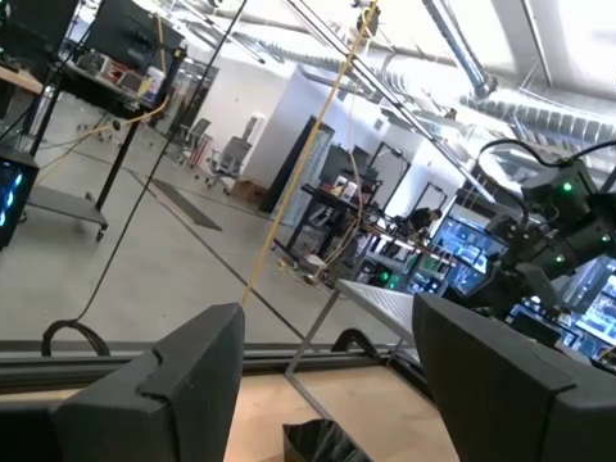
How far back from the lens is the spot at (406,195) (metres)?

Estimated at 5.10 meters.

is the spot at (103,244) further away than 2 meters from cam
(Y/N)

Y

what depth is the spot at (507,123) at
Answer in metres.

I'd estimate 4.44 meters.

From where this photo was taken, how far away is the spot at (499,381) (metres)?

Roughly 0.07 meters from the viewpoint.

